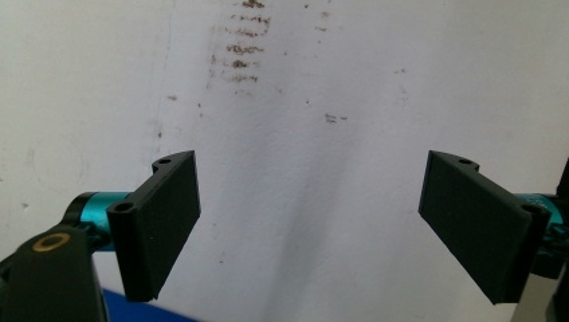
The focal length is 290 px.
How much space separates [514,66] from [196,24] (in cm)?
22.9

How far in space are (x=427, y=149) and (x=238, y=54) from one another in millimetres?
156

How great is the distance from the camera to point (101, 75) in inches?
9.37

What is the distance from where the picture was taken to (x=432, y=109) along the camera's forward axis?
0.673 feet

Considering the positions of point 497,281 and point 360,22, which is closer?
point 497,281

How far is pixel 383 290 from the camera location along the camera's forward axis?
0.726 ft

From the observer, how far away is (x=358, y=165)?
215 millimetres

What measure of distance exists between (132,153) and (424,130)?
0.23 metres

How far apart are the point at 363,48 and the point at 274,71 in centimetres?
6.6

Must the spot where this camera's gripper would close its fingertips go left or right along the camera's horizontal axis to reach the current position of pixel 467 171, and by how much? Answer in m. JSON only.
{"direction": "right", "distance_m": 0.045}

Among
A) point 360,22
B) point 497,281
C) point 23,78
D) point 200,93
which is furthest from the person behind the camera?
point 23,78

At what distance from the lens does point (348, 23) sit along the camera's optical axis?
20.8 centimetres

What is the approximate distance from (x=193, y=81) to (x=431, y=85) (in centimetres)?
17.6

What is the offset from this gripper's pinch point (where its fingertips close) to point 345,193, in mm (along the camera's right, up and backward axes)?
(36, -17, -105)

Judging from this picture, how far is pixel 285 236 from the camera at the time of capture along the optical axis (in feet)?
0.75

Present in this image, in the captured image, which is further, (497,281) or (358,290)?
(358,290)

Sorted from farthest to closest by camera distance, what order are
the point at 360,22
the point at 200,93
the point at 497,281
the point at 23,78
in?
1. the point at 23,78
2. the point at 200,93
3. the point at 360,22
4. the point at 497,281

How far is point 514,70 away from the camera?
0.20 meters

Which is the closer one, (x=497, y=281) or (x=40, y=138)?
(x=497, y=281)

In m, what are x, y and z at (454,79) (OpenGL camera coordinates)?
(0.118, 0.057, -0.202)

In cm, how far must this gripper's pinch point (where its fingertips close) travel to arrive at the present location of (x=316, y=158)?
10.7

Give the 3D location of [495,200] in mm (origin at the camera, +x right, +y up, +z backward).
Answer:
(53, -10, -72)

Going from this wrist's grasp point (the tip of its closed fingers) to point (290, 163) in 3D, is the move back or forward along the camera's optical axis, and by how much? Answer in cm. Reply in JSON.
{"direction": "forward", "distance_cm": 10.9}

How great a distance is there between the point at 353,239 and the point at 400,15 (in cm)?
16.5

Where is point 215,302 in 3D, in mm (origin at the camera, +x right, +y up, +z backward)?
(-58, -118, -242)

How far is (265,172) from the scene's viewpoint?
226mm

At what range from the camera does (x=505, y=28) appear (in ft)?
0.64
